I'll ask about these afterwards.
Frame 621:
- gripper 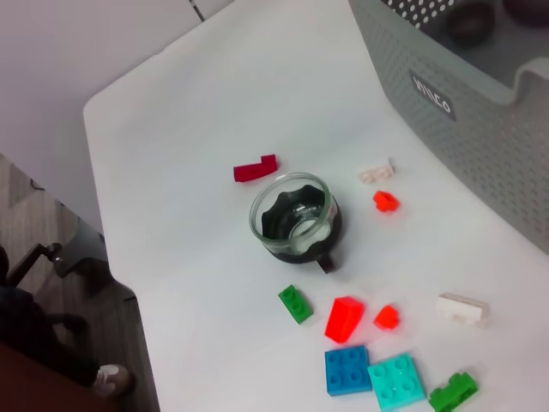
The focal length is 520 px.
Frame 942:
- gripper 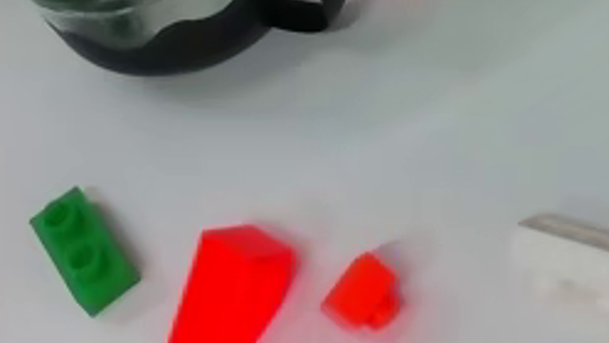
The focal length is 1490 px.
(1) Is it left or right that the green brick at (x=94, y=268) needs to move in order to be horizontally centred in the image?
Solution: Right
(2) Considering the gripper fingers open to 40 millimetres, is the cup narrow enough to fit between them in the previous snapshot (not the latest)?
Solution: No
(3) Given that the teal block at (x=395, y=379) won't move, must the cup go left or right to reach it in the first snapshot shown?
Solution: Right
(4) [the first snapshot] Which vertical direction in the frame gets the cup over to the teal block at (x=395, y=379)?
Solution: Down
